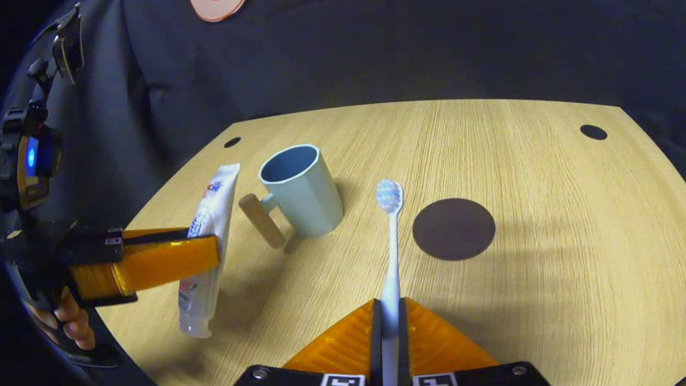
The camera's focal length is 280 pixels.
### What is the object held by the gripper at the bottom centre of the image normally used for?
Brushing teeth

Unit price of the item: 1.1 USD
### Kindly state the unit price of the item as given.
1.1 USD

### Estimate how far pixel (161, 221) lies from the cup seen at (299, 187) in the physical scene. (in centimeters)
Approximately 45.7 cm

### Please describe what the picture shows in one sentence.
Two grippers hold a toothbrush and a tube of toothpaste above a light wooden table on which a mug stands, with dark fabric in the background.

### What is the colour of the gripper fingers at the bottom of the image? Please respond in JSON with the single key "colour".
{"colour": "orange"}

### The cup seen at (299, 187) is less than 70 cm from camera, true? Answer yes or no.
Yes

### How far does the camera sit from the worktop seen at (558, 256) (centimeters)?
Approximately 20.8 cm

